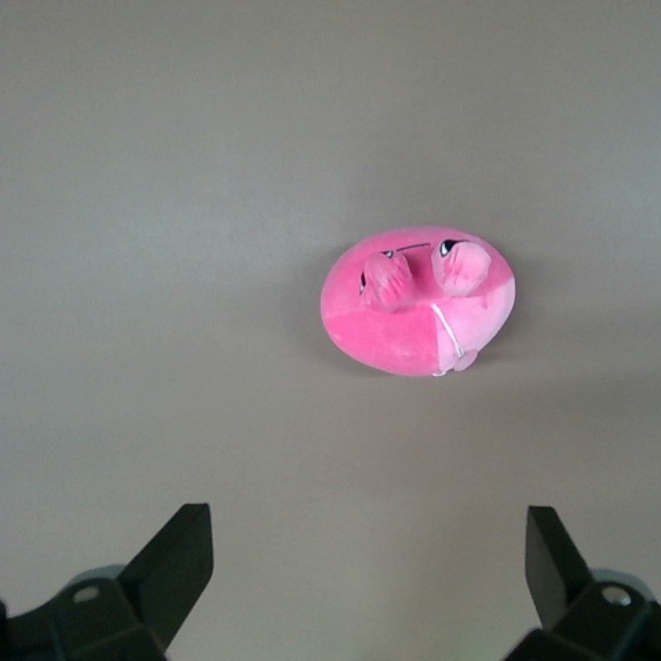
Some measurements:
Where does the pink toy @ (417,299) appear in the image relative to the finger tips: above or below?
above
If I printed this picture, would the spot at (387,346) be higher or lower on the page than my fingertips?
higher
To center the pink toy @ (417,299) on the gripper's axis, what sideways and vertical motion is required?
right by 2.3 centimeters and up by 6.8 centimeters
